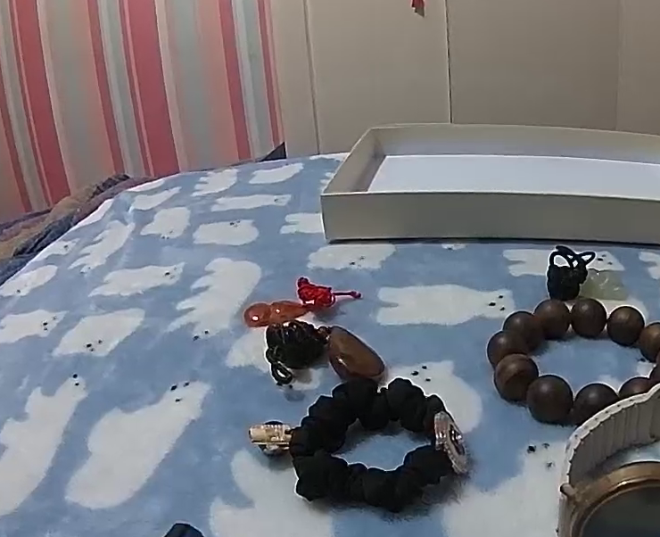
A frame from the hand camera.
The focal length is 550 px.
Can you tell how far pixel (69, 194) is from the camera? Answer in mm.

about 2117 millimetres

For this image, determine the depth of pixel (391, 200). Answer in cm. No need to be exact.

about 37 centimetres

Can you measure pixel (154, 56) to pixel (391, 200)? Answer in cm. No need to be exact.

about 180 centimetres

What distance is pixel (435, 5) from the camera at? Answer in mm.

about 1133 millimetres

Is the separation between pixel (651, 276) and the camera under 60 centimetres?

yes

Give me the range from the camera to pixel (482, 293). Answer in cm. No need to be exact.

about 30 centimetres

